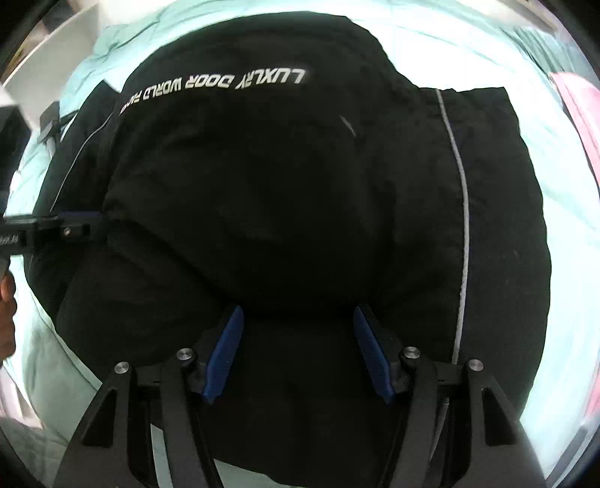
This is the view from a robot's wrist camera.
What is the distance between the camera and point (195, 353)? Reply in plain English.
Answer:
Point (195, 353) sits 75 mm from the camera.
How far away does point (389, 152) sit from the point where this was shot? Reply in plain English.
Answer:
The distance from the camera to point (389, 152) is 122 mm.
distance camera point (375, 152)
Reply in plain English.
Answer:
Seen from the camera, point (375, 152) lies at a depth of 122 mm.
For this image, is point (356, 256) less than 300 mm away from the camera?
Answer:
Yes
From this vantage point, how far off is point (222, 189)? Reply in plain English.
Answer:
The camera depth at point (222, 189) is 120 mm.
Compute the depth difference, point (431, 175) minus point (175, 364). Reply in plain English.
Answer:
Depth-wise, point (431, 175) exceeds point (175, 364) by 49 mm.
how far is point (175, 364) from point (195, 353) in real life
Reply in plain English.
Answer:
The distance from point (195, 353) to point (175, 364) is 10 mm.
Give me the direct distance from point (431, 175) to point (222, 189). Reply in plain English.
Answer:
A straight line from point (431, 175) to point (222, 189) would be 122 mm long.
